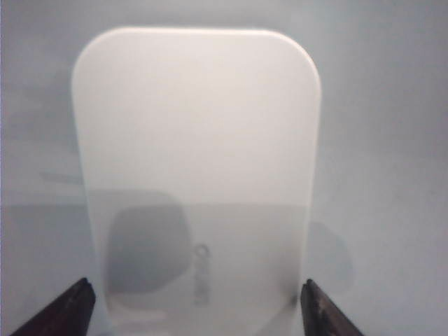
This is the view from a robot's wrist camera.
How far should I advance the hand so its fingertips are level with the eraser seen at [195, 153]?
0.7 in
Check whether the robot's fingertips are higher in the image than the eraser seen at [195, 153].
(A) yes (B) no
B
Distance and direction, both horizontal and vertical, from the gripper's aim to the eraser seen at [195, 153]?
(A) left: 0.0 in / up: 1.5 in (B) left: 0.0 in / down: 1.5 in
A
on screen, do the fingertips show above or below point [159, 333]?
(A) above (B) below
A
